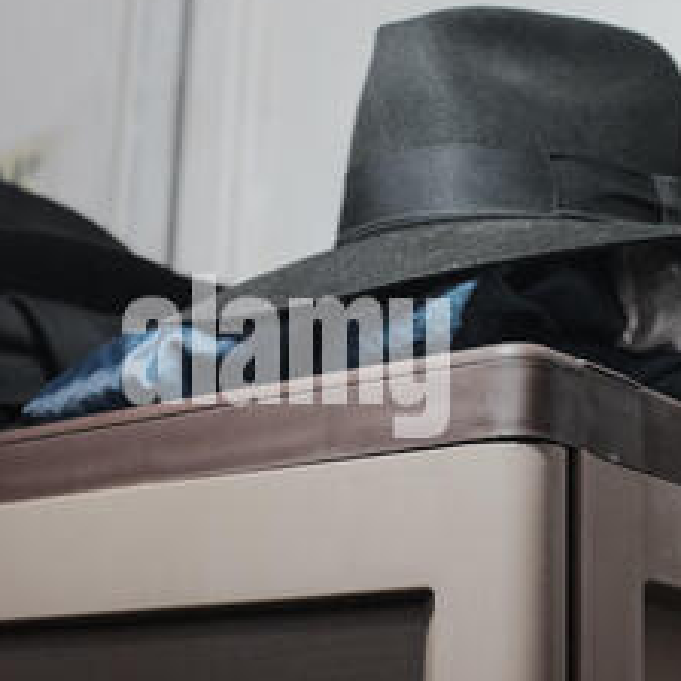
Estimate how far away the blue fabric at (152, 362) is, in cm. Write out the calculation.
Endpoints: (40, 391), (468, 300)
Real size ≈ 22.8 cm
Size in the image = √((468 - 40)² + (391 - 300)²) = 438 px
Focal length ≈ 1530 px
Depth = focal length · real size / size in the image = 1530 · 22.8 / 438 = 79.6 cm
